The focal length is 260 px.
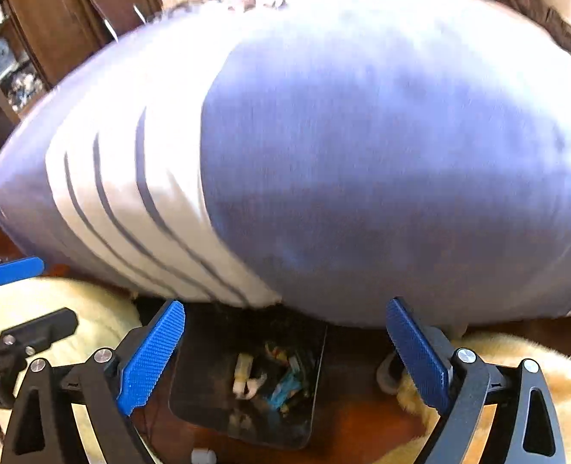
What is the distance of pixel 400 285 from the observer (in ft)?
0.547

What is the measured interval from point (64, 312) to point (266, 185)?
0.137 metres

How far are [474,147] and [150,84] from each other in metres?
0.223

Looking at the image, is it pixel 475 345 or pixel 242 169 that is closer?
pixel 242 169

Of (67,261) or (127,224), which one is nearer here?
(127,224)

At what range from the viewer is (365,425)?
0.395 metres

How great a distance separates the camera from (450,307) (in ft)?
0.607

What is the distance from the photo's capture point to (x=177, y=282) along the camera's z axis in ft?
0.935

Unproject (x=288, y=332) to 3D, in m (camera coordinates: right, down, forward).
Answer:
(0.006, 0.200, 0.501)

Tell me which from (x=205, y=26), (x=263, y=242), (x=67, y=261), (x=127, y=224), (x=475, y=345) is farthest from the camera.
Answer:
(x=67, y=261)

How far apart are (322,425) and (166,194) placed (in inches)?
19.47

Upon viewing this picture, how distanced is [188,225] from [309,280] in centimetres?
8.9

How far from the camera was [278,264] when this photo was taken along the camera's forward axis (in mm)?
170

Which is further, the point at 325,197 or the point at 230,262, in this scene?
the point at 230,262

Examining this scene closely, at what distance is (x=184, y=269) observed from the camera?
9.49 inches

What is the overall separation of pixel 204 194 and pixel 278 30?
0.156 meters

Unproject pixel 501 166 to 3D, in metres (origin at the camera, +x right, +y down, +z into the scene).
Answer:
(0.115, -0.034, 0.102)

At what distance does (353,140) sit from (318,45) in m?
0.082

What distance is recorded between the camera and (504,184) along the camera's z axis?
104 mm

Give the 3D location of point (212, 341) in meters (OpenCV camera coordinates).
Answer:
(-0.154, 0.232, 0.514)

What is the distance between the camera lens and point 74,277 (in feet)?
1.238

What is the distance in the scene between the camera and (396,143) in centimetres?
11.6

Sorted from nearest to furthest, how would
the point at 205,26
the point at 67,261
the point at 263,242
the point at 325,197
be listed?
the point at 325,197, the point at 263,242, the point at 205,26, the point at 67,261
